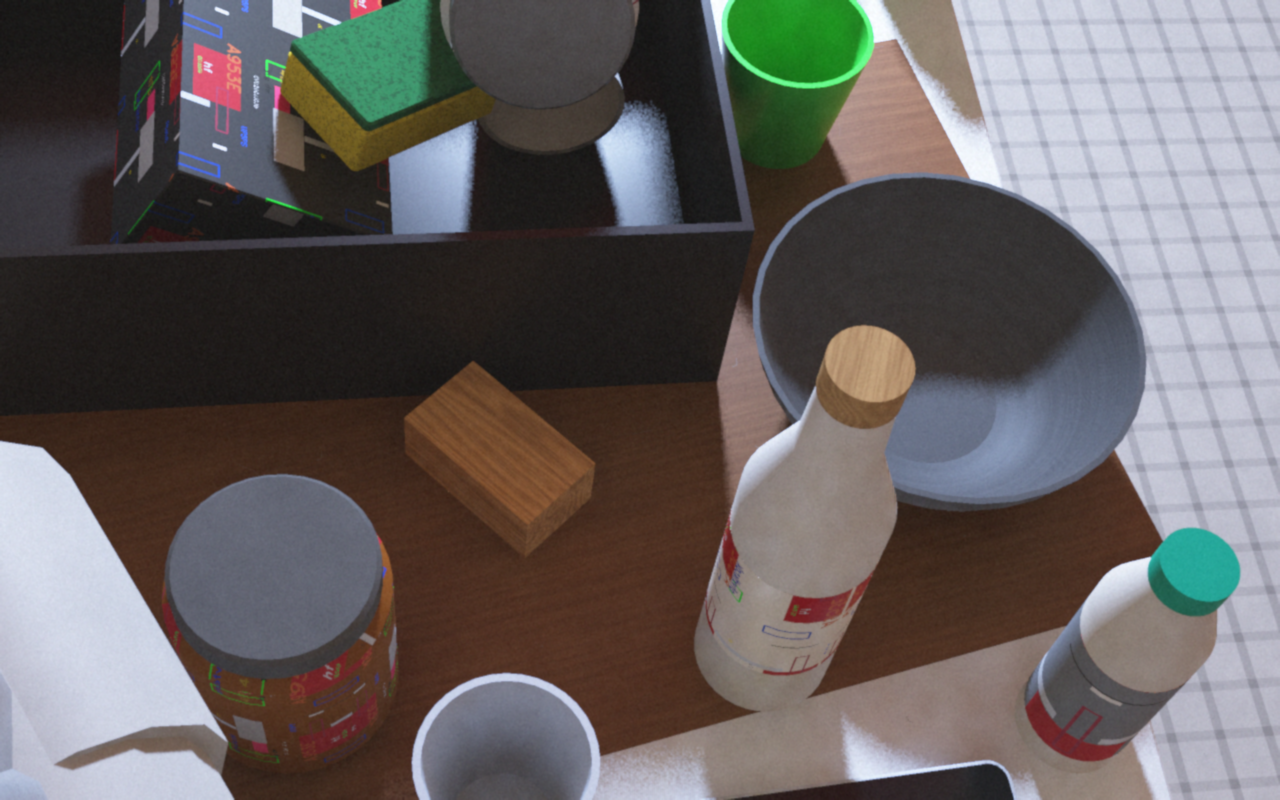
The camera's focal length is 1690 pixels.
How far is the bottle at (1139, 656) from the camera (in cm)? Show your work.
Physical size ≈ 4.8 cm
Edge pixels: (1083, 605), (1177, 691)
Size in pixels = √((1177 - 1083)² + (691 - 605)²) = 127 px
Distance from the camera = focal length × physical size / size in pixels = 1690 × 4.8 / 127 = 63.9 cm
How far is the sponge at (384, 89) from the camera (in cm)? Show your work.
Physical size ≈ 6.4 cm
Edge pixels: (353, 18), (410, 147)
Size in pixels = √((410 - 353)² + (147 - 18)²) = 141 px
Distance from the camera = focal length × physical size / size in pixels = 1690 × 6.4 / 141 = 76.7 cm
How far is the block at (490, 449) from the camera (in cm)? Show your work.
Physical size ≈ 8.3 cm
Edge pixels: (430, 396), (567, 517)
Size in pixels = √((567 - 430)² + (517 - 396)²) = 183 px
Distance from the camera = focal length × physical size / size in pixels = 1690 × 8.3 / 183 = 76.7 cm
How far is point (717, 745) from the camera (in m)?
0.725
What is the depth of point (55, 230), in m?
0.829
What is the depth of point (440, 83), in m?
0.764
